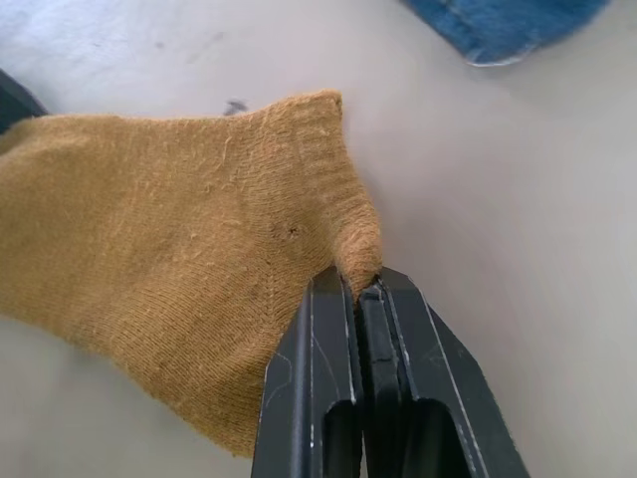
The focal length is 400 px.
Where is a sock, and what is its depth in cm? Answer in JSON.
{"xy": [164, 243], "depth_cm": 10.9}
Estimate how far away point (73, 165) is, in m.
0.121
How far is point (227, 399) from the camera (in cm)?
8.9
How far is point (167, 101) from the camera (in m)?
0.147
